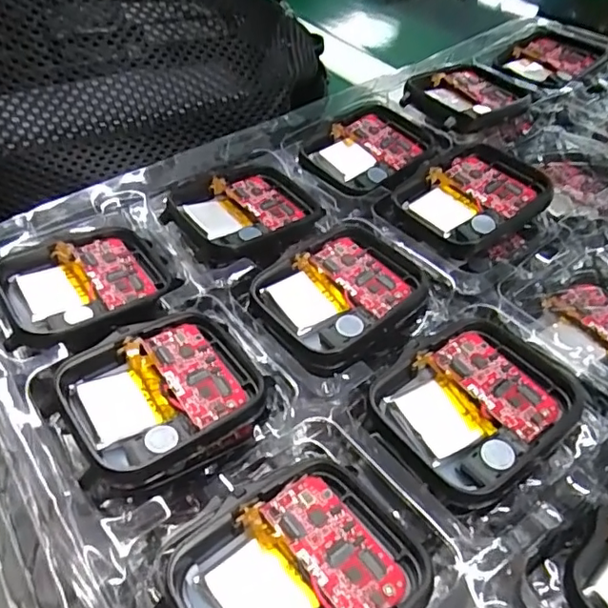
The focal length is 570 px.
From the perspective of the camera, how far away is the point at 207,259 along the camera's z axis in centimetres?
17.1

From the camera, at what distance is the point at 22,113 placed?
0.25 meters

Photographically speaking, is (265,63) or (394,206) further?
(265,63)

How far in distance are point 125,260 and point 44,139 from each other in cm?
12.1

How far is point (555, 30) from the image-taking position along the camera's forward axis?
0.27m

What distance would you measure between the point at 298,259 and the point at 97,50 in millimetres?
156

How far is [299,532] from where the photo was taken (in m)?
0.11

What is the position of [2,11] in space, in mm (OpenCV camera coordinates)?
(-126, -122, 238)

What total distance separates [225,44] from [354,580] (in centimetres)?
25.2

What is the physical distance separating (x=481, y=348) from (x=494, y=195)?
6.1 cm

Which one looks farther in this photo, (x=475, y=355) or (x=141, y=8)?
(x=141, y=8)

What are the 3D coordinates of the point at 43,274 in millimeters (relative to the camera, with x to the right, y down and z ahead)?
(-75, -8, 164)

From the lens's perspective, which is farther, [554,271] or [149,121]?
[149,121]

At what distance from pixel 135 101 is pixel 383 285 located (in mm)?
168

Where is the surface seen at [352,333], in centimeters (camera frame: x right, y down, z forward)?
(1.3, 0.8, 15.1)

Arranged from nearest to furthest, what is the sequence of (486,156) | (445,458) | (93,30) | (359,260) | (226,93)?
(445,458)
(359,260)
(486,156)
(93,30)
(226,93)

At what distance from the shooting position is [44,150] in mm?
255

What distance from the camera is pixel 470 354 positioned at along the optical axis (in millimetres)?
145

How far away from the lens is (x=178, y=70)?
0.874 feet

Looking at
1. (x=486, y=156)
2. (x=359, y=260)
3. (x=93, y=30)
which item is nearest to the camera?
(x=359, y=260)

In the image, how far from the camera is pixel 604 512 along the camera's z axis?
113 mm

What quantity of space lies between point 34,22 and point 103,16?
0.03 m

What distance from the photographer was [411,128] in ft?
0.72
